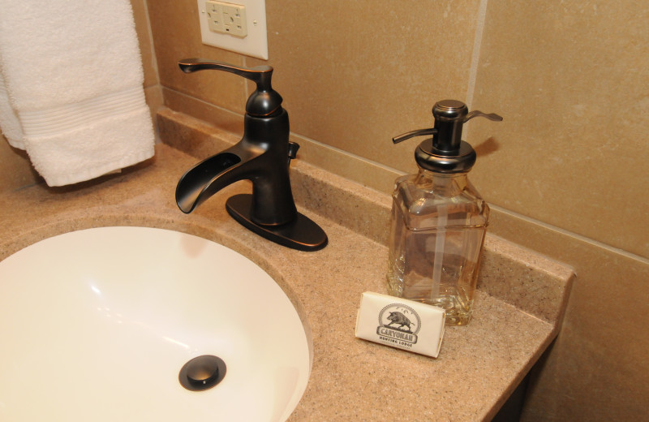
Q: How wide is the soap dispenser at (439, 218) where the fingers would close on it? Roughly is fine.
A: 79 mm
Q: Tell me how long the faucet at (254, 167) is, end to end. Roughly is fine.
A: 174 mm
Q: how far is it the soap dispenser at (439, 218) to the drain stopper at (202, 372)
Roughly is fine.
A: 277 mm
Q: how long is the soap dispenser at (439, 218)
Roughly is fine.
A: 184 mm
